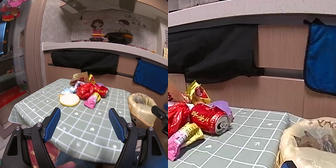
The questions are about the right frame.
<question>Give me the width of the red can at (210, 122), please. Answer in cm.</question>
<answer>about 6.9 cm</answer>
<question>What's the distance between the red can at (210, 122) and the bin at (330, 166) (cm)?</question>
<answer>about 28.7 cm</answer>
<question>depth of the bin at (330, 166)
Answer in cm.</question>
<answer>about 29.0 cm</answer>
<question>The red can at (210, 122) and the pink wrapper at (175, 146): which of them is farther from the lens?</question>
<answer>the red can</answer>
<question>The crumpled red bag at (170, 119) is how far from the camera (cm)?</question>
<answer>about 44.5 cm</answer>
